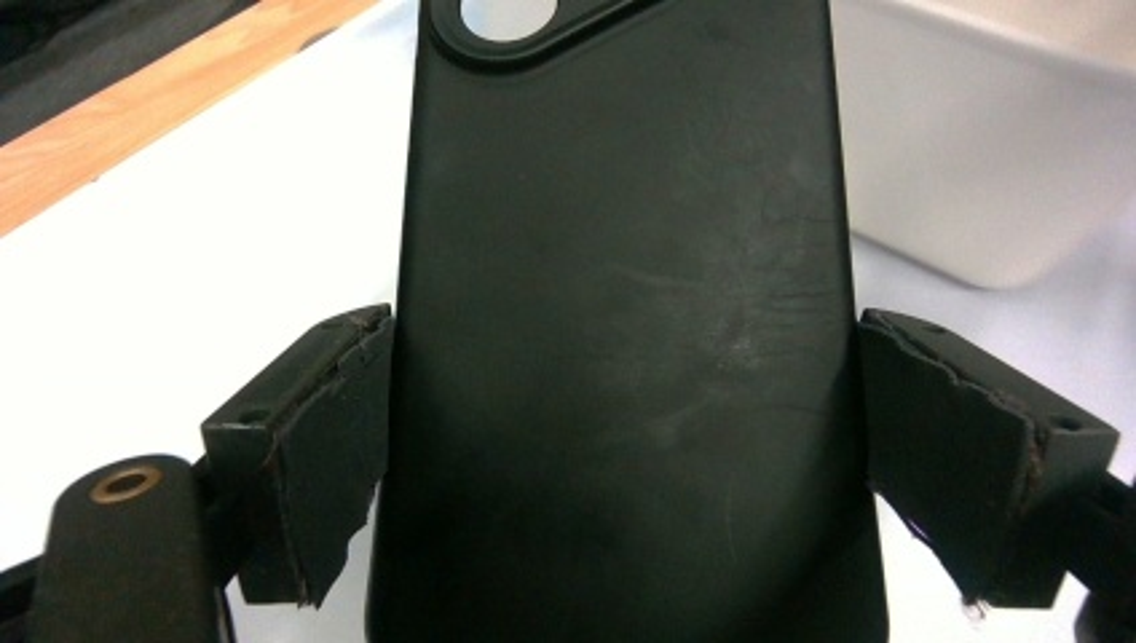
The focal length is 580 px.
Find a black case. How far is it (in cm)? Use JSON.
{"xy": [628, 499], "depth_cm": 8.0}
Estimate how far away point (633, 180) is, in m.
0.09
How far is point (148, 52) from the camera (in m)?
1.38
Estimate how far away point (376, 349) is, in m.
0.08
